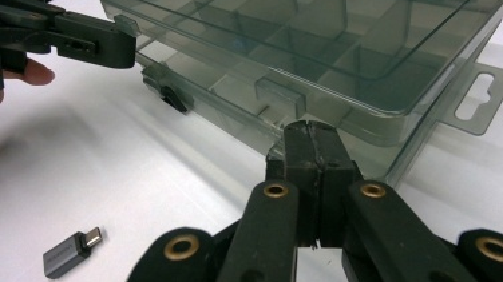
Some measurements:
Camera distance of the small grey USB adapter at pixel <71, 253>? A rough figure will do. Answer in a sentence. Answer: The depth of the small grey USB adapter at pixel <71, 253> is 6 inches.
